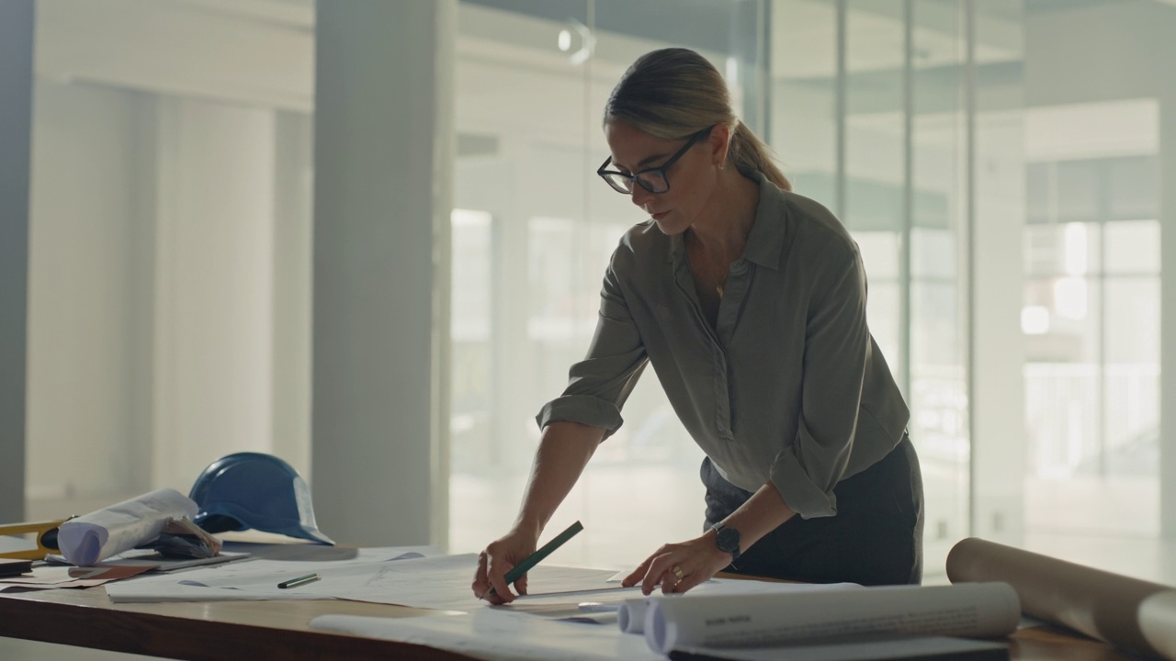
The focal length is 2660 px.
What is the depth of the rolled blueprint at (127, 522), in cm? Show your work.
Edges: (60, 552), (192, 499)
Physical size: about 20.1 cm
Size in pixels = sqrt((192 - 60)^2 + (552 - 499)^2) = 142 px
Distance = focal length * physical size / size in pixels = 2660 * 20.1 / 142 = 376.5 cm
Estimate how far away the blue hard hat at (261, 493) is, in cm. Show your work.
Edges: (189, 494), (333, 543)
Physical size: about 23.0 cm
Size in pixels = sqrt((333 - 189)^2 + (543 - 494)^2) = 152 px
Distance = focal length * physical size / size in pixels = 2660 * 23.0 / 152 = 402.5 cm
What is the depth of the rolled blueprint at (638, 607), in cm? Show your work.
Edges: (623, 632), (852, 583)
Physical size: about 30.5 cm
Size in pixels = sqrt((852 - 623)^2 + (632 - 583)^2) = 234 px
Distance = focal length * physical size / size in pixels = 2660 * 30.5 / 234 = 346.7 cm
